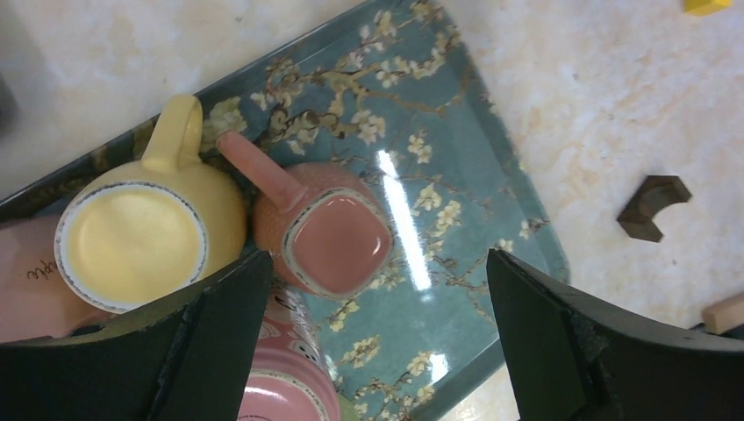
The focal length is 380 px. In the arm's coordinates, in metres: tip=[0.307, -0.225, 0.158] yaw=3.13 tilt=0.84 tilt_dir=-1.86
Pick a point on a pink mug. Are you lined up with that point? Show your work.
Pink mug: at (321, 228)
Where the gripper would land if lowered straight down: (357, 246)
Error right in the image ≈ -0.018 m
Error up in the image ≈ 0.010 m
Image right, in the arm's axes = (cos(yaw), sin(yaw)) = (cos(3.13), sin(3.13)) = (-1.000, 0.012)
Image up, in the arm's axes = (-sin(yaw), cos(yaw)) = (-0.012, -1.000)
Move = error right × image right + error up × image up = -0.018 × (-1.000, 0.012) + 0.010 × (-0.012, -1.000) = (0.018, -0.010) m
Goal = tip + move = (0.307, -0.225) + (0.018, -0.010) = (0.325, -0.235) m
Distance to move = √(0.018² + (-0.010)²) = 0.021 m
Lined up (within 0.02 m)? 0.021 ≥ 0.02, so no
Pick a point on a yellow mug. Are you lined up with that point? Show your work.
Yellow mug: at (151, 232)
Where the gripper would land if lowered straight down: (357, 246)
Error right in the image ≈ -0.088 m
Error up in the image ≈ 0.010 m
Image right, in the arm's axes = (cos(yaw), sin(yaw)) = (cos(3.13), sin(3.13)) = (-1.000, 0.012)
Image up, in the arm's axes = (-sin(yaw), cos(yaw)) = (-0.012, -1.000)
Move = error right × image right + error up × image up = -0.088 × (-1.000, 0.012) + 0.010 × (-0.012, -1.000) = (0.088, -0.011) m
Goal = tip + move = (0.307, -0.225) + (0.088, -0.011) = (0.395, -0.236) m
Distance to move = √(0.088² + (-0.011)²) = 0.089 m
Lined up (within 0.02 m)? 0.089 ≥ 0.02, so no
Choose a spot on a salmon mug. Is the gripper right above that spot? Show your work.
Salmon mug: at (42, 309)
Where the gripper would land if lowered straight down: (357, 246)
Error right in the image ≈ -0.133 m
Error up in the image ≈ -0.024 m
Image right, in the arm's axes = (cos(yaw), sin(yaw)) = (cos(3.13), sin(3.13)) = (-1.000, 0.012)
Image up, in the arm's axes = (-sin(yaw), cos(yaw)) = (-0.012, -1.000)
Move = error right × image right + error up × image up = -0.133 × (-1.000, 0.012) + (-0.024) × (-0.012, -1.000) = (0.133, 0.022) m
Goal = tip + move = (0.307, -0.225) + (0.133, 0.022) = (0.440, -0.203) m
Distance to move = √(0.133² + 0.022²) = 0.135 m
Lined up (within 0.02 m)? 0.135 ≥ 0.02, so no
